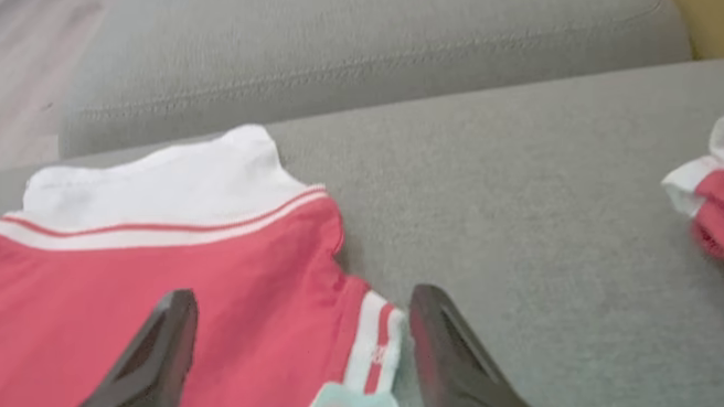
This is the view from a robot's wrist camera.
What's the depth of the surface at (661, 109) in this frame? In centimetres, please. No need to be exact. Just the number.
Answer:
28
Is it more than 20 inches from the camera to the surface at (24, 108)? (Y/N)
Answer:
Y.
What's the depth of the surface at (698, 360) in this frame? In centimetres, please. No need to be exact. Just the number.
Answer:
16
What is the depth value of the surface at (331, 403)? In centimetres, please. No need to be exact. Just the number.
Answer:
12
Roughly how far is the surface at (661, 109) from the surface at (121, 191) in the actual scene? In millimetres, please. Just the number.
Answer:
261
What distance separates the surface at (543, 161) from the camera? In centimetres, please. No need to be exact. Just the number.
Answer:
24
